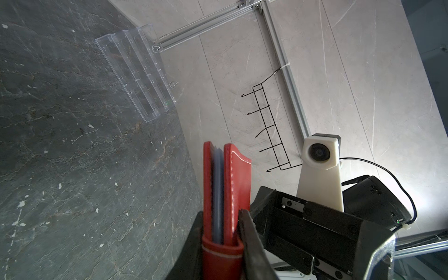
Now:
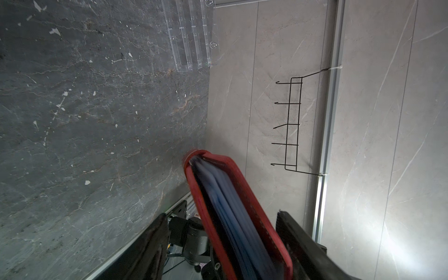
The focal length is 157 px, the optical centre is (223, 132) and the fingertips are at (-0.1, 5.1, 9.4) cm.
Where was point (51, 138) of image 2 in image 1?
[14, 271]
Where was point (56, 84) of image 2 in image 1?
[6, 198]
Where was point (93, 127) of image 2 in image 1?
[69, 227]
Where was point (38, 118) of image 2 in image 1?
out of view
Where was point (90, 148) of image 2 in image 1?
[72, 254]
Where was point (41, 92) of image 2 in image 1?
out of view
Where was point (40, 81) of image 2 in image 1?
out of view
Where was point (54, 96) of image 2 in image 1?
[7, 214]
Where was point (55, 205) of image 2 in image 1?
out of view
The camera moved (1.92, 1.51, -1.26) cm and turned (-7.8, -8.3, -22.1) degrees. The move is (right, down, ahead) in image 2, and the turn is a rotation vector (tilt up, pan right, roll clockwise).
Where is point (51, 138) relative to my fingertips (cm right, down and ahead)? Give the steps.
Match in image 1: (14, 271)
Lens distortion: small, but non-square pixels can throw off triangulation
Depth by eye ~ 20.6 cm
Right of the camera = (x - centre x) * depth / focal length = (51 - 223) * 20.6 / 157 = -22.6 cm
Down from the camera = (y - centre y) * depth / focal length = (138 - 132) * 20.6 / 157 = 0.8 cm
Offset = (right, down, depth) - fingertips = (-22.6, 0.8, 20.6) - (-0.1, 5.1, 9.4) = (-22.5, -4.3, 11.2) cm
Between the fingers? no
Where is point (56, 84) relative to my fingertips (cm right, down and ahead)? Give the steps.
Match in image 1: (6, 198)
Lens distortion: small, but non-square pixels can throw off triangulation
Depth by eye ~ 20.6 cm
Right of the camera ~ -22.0 cm
Down from the camera ~ -5.9 cm
Offset = (right, down, depth) - fingertips = (-22.0, -5.9, 20.6) - (-0.1, 5.1, 9.4) = (-21.9, -11.0, 11.2) cm
Between the fingers? no
